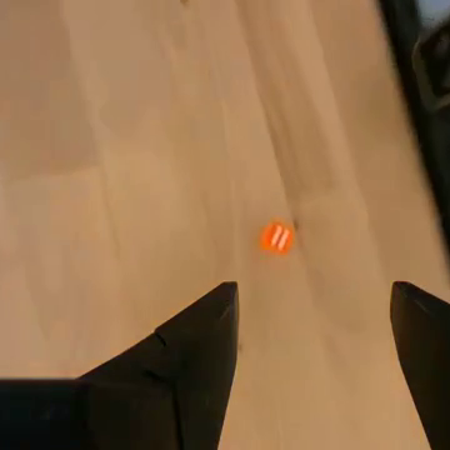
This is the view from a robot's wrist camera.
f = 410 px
Measured left/right from the fingertips, the small die sits 0.9 centimetres left.
Moving straight along its axis, the tool tip reaches the level of the small die after 12.5 centimetres.
